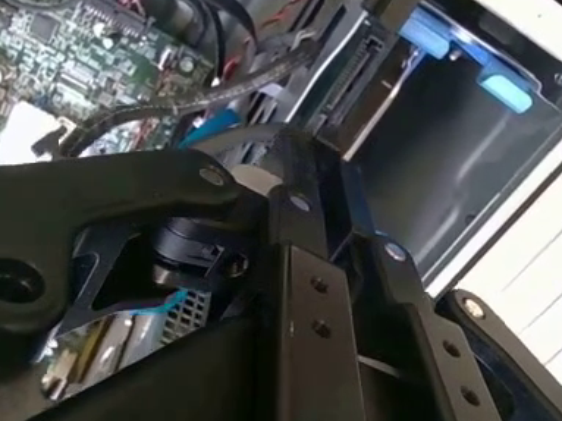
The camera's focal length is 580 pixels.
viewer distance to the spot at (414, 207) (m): 0.23
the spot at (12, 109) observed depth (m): 0.32
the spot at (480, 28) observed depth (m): 0.16
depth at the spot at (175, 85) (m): 0.31
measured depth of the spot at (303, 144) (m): 0.16
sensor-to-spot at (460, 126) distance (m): 0.23
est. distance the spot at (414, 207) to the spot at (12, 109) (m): 0.22
